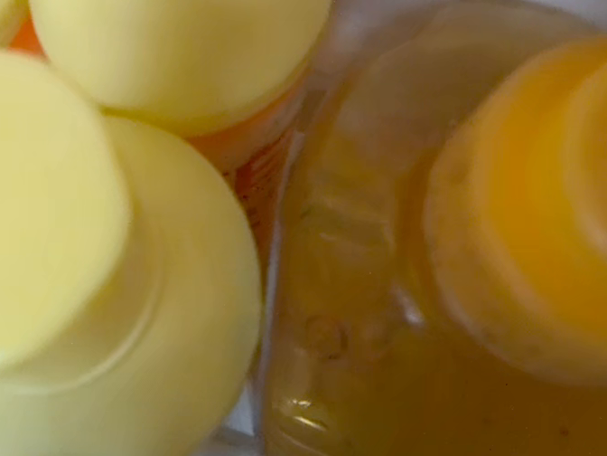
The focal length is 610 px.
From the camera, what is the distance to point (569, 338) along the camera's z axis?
0.071 m

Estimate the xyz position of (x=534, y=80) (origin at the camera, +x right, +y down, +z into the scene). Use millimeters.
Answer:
(23, -15, 71)

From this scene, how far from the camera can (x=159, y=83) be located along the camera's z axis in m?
0.087

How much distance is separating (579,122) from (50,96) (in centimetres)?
5.0

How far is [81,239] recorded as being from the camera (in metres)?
0.047

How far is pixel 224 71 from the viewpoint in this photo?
0.288ft

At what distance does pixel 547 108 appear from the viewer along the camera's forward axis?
0.069 meters

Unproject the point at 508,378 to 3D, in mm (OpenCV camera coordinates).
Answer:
(27, 20, 97)

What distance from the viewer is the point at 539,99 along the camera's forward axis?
2.74 inches

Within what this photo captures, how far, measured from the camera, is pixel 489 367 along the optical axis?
0.316 ft

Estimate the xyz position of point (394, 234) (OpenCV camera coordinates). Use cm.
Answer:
(1.2, 0.1, 9.4)

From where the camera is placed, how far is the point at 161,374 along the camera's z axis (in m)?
0.072

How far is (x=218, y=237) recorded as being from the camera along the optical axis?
8.0cm
